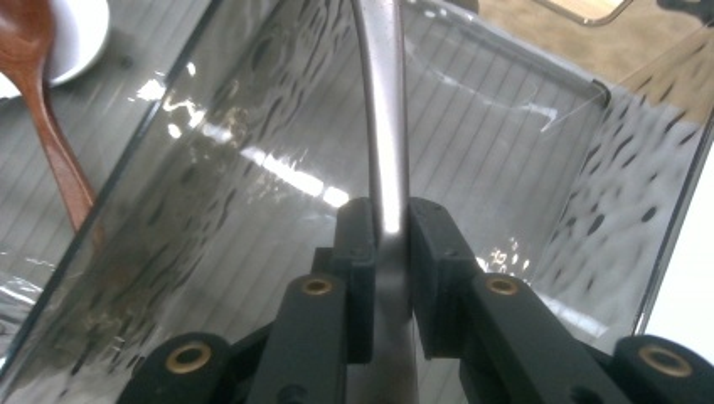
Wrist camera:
Estimate the camera's range to the metal utensil seen at (x=383, y=127). Report lengths in inches. Return JSON. Answer: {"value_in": 3.3}
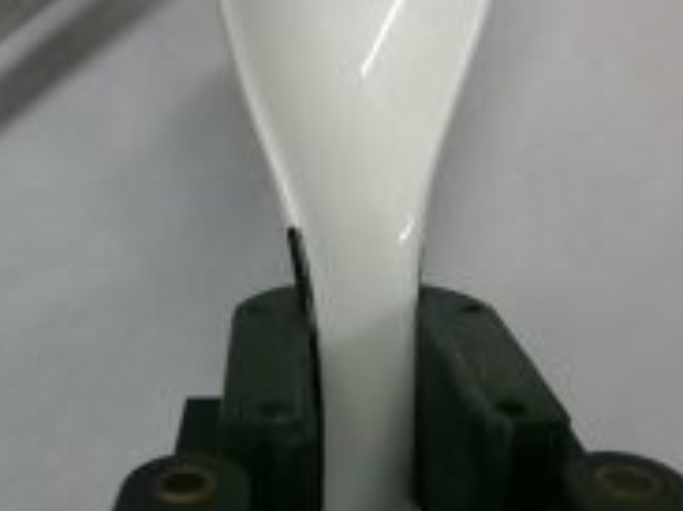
Estimate the camera's range to the white ceramic spoon seen at (x=360, y=20). Report lengths in inches. Return JSON. Answer: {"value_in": 3.6}
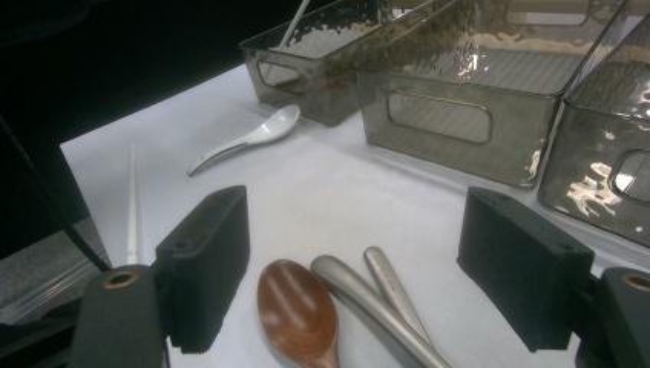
Estimate the camera's range to the brown wooden spoon seen at (x=298, y=312). Report lengths in inches. Return JSON. Answer: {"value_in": 7.2}
